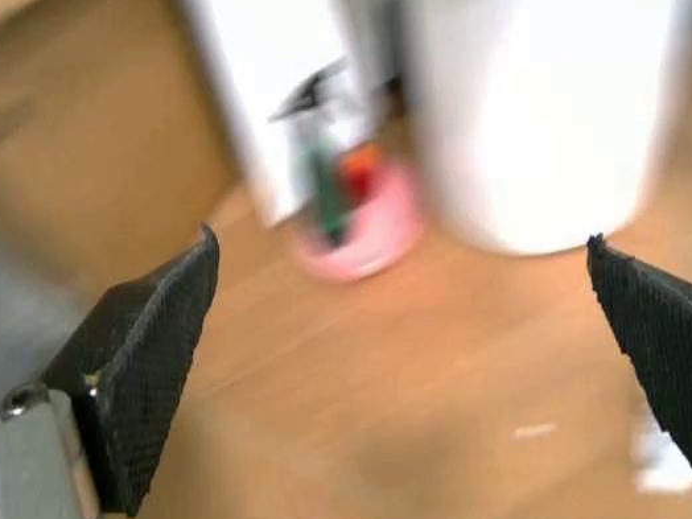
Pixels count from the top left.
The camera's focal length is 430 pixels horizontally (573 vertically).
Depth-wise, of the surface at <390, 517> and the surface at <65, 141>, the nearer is the surface at <390, 517>.
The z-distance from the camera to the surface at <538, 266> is 61.5 centimeters.
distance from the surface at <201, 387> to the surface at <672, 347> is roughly 65.1 centimeters
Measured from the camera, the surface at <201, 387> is 65.7 centimeters away.
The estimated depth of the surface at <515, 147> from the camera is 52.5 centimeters.
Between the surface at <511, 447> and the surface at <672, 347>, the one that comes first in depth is the surface at <672, 347>.
